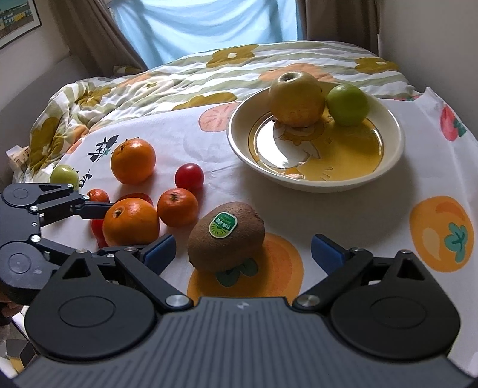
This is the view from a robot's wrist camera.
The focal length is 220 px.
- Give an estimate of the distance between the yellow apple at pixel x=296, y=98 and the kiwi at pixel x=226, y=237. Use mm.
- 171 mm
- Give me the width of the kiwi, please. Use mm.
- 64 mm
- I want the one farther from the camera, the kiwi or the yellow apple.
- the yellow apple
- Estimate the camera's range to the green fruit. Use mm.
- 226 mm
